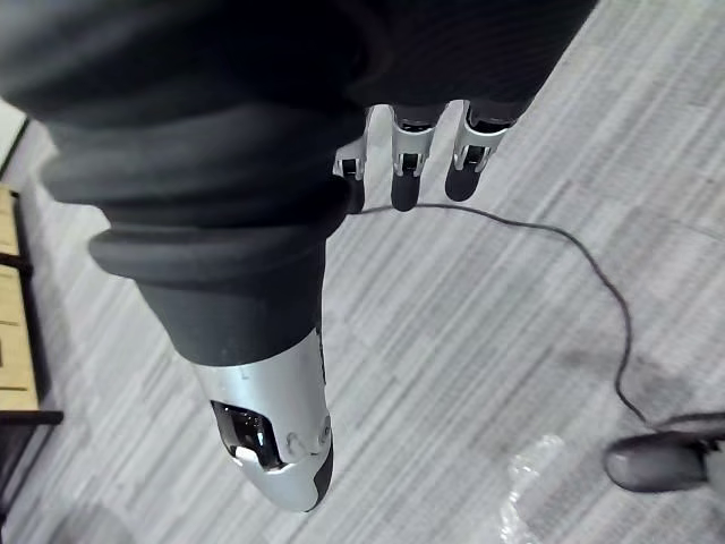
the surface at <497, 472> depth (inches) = 21.8
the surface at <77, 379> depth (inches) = 53.7
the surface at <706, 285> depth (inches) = 19.4
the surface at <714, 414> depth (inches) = 17.9
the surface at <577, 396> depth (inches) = 20.8
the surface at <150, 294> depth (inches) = 2.7
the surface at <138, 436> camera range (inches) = 41.9
